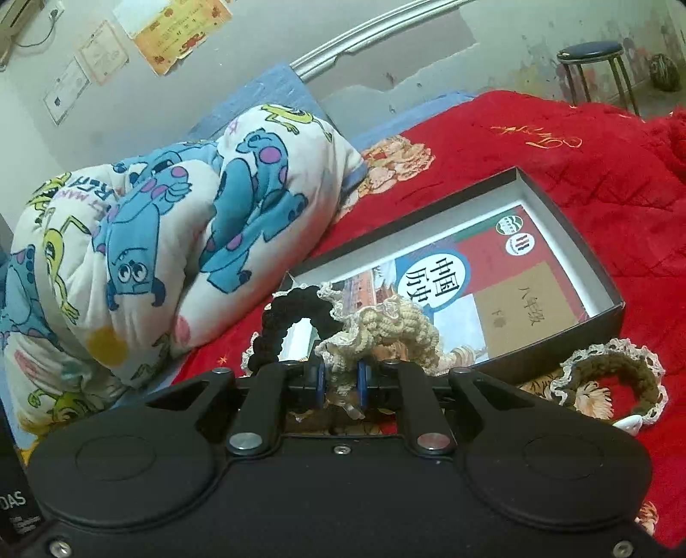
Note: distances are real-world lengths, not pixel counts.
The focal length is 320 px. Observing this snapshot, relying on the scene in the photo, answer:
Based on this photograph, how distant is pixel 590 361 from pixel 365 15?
129.5 cm

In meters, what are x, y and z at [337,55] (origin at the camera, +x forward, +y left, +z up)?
(1.014, 0.013, 0.810)

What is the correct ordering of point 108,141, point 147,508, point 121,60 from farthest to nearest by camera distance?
point 108,141, point 121,60, point 147,508

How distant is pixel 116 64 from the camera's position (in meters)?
0.885

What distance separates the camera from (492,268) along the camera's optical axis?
27.4cm

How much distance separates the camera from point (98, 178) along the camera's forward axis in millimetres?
558

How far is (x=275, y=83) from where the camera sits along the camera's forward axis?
104.2 cm

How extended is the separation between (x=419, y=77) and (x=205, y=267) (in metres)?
1.082

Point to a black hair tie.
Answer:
(296, 318)

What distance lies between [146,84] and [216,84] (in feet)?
1.065

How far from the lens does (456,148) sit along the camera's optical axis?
1.670 feet

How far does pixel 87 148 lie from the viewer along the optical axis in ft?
3.436

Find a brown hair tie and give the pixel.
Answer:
(618, 374)

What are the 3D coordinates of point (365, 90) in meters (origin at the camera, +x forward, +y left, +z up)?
(1.089, -0.095, 0.689)

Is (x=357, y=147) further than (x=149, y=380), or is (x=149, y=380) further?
(x=357, y=147)

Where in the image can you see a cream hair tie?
(386, 331)

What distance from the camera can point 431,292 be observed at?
301 mm

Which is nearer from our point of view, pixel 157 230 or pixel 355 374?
pixel 355 374

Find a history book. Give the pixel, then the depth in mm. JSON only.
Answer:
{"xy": [493, 283], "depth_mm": 262}

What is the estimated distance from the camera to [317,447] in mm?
57

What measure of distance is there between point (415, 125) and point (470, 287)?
1.973 feet
